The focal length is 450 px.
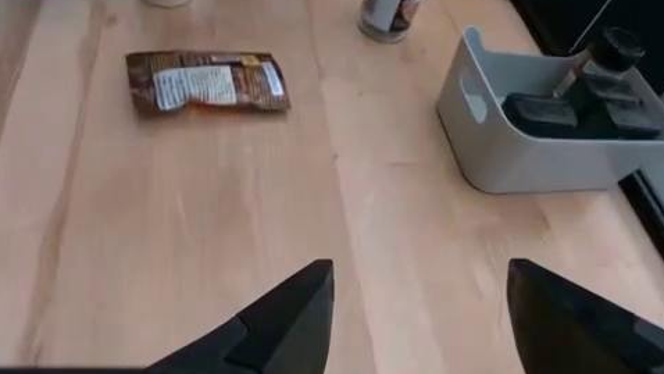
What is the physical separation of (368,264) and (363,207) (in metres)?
0.050

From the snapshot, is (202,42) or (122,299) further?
(202,42)

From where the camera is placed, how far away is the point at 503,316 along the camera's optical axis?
1.067 ft

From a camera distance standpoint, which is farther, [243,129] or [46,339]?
[243,129]

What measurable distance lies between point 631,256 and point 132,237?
1.357ft

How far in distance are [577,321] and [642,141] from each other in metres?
0.367

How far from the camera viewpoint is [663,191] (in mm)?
1811

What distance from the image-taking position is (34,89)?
14.21 inches

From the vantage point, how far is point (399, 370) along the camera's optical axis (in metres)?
0.287

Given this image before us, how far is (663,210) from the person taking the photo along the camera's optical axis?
15.90 inches

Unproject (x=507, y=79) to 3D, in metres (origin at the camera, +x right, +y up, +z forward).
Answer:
(0.186, 0.113, 0.460)

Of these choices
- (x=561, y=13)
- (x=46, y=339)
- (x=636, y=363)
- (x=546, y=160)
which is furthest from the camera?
(x=561, y=13)

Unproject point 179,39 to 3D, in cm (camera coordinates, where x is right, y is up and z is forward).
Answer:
(-13.7, 13.4, 42.7)

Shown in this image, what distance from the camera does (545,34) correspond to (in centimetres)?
56.1

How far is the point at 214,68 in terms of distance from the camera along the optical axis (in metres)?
0.392

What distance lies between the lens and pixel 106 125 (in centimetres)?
35.5

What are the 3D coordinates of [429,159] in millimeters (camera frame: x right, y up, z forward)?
(90, 25, 405)

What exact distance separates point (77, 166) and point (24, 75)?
0.320 ft

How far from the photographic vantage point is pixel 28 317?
26.7 cm

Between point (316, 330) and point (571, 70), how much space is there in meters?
0.460

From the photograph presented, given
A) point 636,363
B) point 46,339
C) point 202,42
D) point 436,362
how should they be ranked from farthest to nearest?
1. point 202,42
2. point 436,362
3. point 46,339
4. point 636,363

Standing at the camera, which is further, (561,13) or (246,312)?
(561,13)

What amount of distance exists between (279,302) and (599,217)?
1.382 ft
